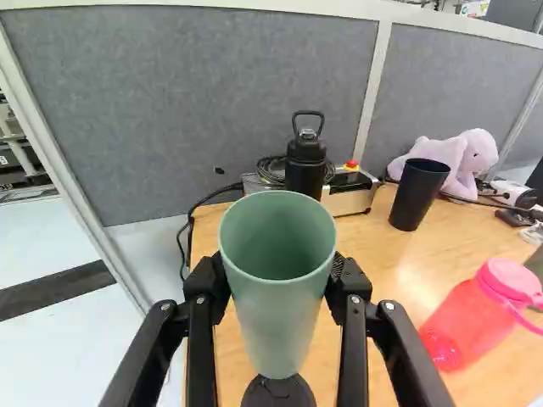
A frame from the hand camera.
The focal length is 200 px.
<question>In a NumPy image array indexed as img[row, col] with row 0 at the top, is the row index of the round black disc larger than that of the green cup at [279, 326]?
[A] no
[B] yes</question>
<answer>B</answer>
<question>From the camera's view, to catch the black cup at [417, 192] before it topples sideways into the round black disc, put the support on its right or left side?
[A] right
[B] left</question>
<answer>B</answer>
<question>A list sorted from nearest to farthest from the camera puts the round black disc before the black cup at [417, 192]. Is that order wrong or correct?
[A] correct
[B] wrong</question>
<answer>A</answer>
<question>A guess about which side of the black cup at [417, 192] the round black disc is on turned out incorrect. Which side was guessed, right or left?
[A] right
[B] left</question>
<answer>A</answer>
<question>Suppose the picture is drawn on a screen starting at its bottom row. Which shows up first, the black bottle at [305, 165] or the round black disc?
[A] the black bottle
[B] the round black disc</question>
<answer>B</answer>
<question>If both were the same real size, which would look smaller in the photo: the black cup at [417, 192] or the round black disc?
[A] the round black disc
[B] the black cup</question>
<answer>B</answer>
